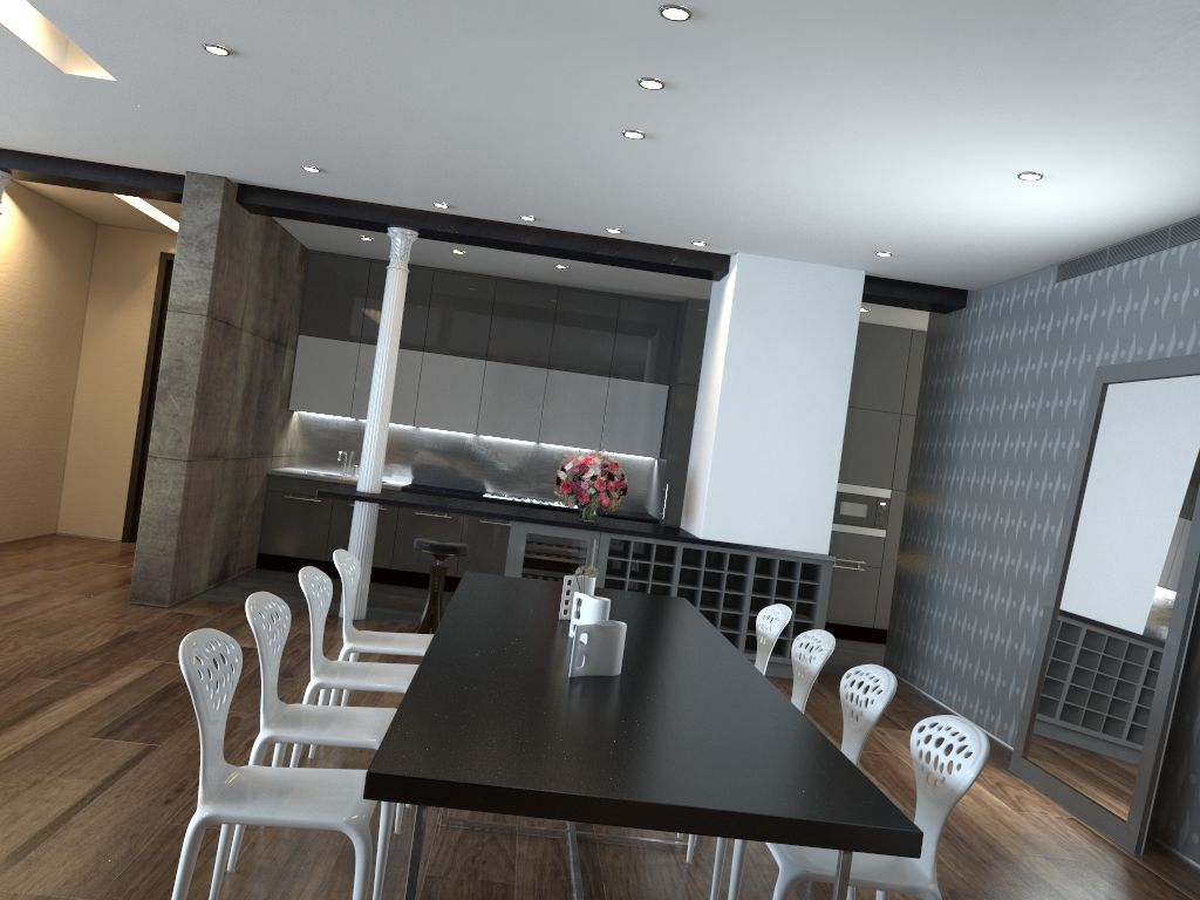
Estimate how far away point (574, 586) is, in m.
4.406
